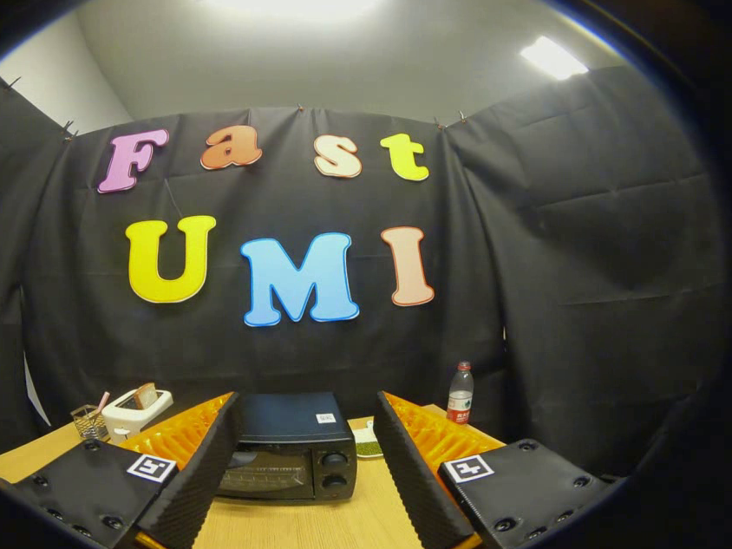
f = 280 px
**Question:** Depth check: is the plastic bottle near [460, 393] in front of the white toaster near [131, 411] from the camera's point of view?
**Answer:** no

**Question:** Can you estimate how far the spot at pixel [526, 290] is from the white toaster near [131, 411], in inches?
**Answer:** 44.2 inches

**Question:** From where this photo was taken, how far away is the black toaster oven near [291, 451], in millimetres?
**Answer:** 307 millimetres

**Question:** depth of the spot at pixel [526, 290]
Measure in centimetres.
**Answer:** 82.9 centimetres

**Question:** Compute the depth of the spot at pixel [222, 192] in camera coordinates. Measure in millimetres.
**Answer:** 837 millimetres

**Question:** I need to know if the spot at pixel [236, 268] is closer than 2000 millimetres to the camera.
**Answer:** yes

